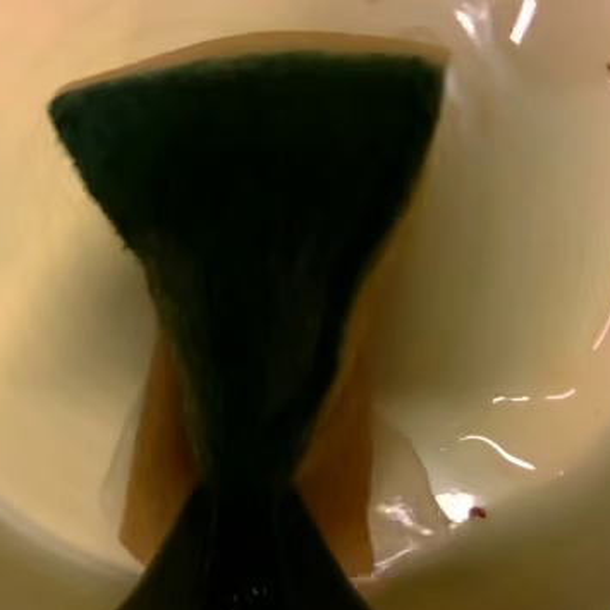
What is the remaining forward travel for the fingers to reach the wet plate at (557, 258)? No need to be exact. 1 cm
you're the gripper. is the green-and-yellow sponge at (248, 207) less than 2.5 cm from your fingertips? nope
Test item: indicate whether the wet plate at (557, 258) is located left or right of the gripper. right
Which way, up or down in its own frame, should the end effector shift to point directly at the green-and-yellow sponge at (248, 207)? up
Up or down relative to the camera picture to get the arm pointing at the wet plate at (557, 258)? up
